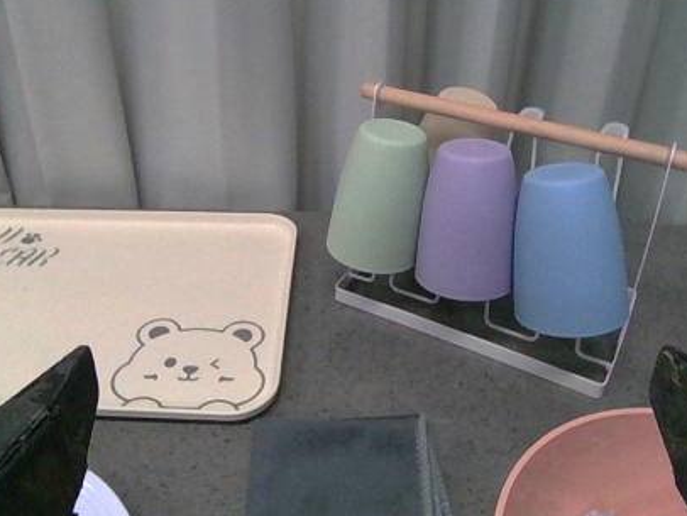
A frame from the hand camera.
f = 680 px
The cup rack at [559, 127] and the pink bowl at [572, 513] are 26.4 cm apart.
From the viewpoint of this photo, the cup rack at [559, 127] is 49.7 cm away.
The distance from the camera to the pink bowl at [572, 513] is 37.9 cm.
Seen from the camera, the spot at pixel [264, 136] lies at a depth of 69.1 cm.
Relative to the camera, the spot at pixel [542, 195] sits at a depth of 45.6 cm.
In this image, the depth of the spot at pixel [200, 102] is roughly 65.8 cm.
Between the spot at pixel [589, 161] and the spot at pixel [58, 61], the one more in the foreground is the spot at pixel [589, 161].
